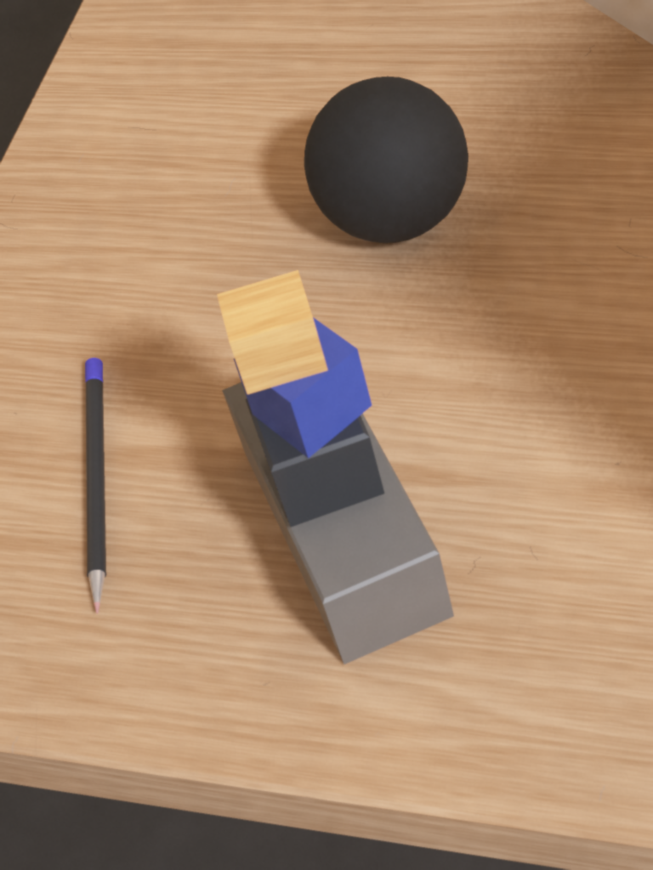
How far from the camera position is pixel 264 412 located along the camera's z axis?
1.742ft

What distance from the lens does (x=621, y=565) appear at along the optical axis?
1.860 feet

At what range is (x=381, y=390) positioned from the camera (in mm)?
636

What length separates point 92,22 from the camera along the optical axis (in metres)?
0.82

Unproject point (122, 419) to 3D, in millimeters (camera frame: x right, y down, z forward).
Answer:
(-81, -6, 652)

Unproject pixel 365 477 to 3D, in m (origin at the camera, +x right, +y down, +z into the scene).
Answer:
(0.013, 0.014, 0.543)

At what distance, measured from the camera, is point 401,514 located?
0.55 m

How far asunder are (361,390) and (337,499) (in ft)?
0.14

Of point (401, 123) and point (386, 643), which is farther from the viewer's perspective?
point (401, 123)

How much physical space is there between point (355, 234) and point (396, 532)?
165 millimetres

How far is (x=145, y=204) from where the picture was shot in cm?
72.9

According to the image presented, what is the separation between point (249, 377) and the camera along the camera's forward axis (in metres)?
0.50

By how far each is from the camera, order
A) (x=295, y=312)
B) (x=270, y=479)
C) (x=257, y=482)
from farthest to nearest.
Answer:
1. (x=257, y=482)
2. (x=270, y=479)
3. (x=295, y=312)

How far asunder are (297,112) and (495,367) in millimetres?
185

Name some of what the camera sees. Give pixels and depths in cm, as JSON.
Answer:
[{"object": "block", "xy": [272, 332], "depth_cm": 49.2}]

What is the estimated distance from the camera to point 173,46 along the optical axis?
79.7 cm

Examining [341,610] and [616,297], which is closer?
[341,610]

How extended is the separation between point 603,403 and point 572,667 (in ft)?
0.37
